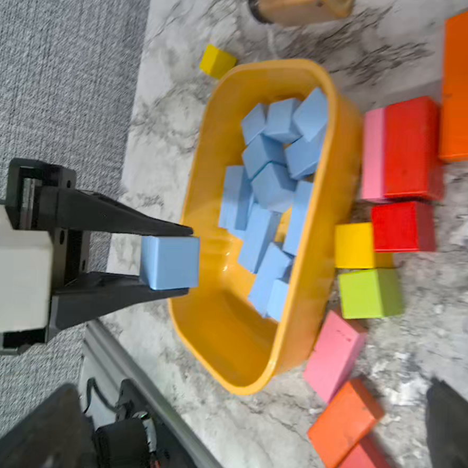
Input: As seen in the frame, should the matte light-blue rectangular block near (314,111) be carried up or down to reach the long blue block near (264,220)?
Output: down
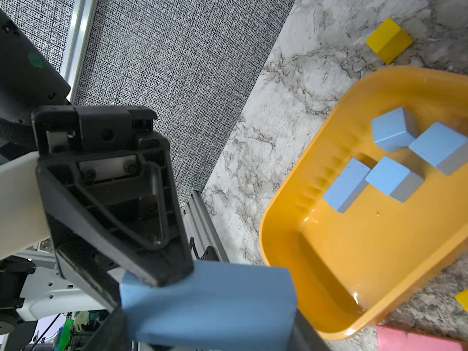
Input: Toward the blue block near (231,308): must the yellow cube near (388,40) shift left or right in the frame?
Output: left
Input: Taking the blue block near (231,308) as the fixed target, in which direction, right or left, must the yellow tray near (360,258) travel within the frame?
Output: left
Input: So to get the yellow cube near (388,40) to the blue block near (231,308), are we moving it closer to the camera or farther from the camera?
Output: closer
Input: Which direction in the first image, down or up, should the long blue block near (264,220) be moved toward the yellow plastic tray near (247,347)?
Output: down
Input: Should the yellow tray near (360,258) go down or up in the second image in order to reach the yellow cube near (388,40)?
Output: up
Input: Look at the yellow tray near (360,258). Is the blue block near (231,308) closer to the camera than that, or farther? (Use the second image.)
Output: closer
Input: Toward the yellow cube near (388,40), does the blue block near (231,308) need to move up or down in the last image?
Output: up
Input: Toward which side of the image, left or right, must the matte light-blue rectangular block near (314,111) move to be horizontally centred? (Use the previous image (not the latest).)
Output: left
